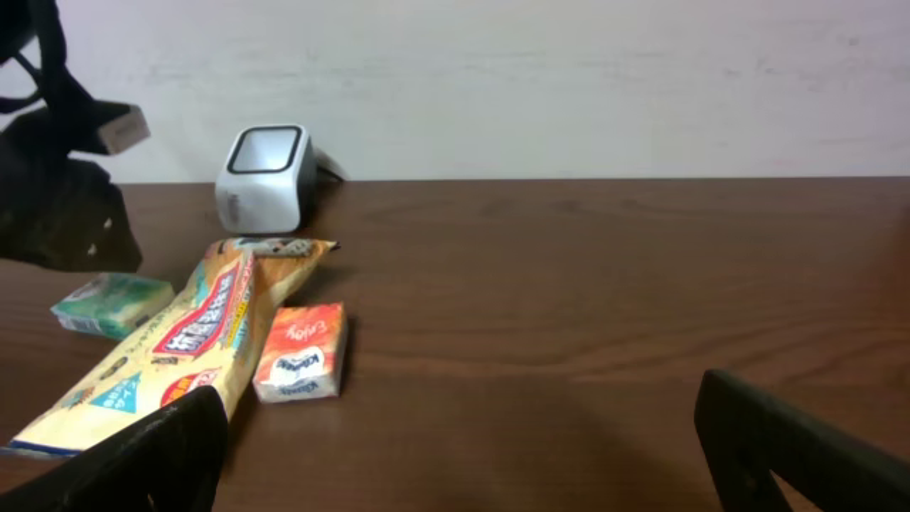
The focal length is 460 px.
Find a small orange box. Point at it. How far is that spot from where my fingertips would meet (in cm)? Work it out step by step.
Where the fingertips would meet: pixel (449, 423), depth ≈ 9.5 cm
Small orange box: pixel (299, 371), depth ≈ 29.0 cm
Forward = object depth − fingertip depth = 29.0 − 9.5 = 19.5 cm
Right of the fingertips ≈ -9.5 cm
Down from the fingertips ≈ 3.9 cm
Straight-line distance = √(forward² + right² + down²) = √(19.5² + (-9.5)² + 3.9²) = 22.0 cm
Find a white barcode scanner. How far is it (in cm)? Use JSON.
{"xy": [266, 178], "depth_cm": 47.6}
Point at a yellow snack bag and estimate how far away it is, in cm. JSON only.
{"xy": [194, 349], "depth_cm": 30.1}
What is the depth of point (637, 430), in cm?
27.3
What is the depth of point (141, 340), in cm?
32.2
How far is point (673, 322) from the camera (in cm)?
35.4
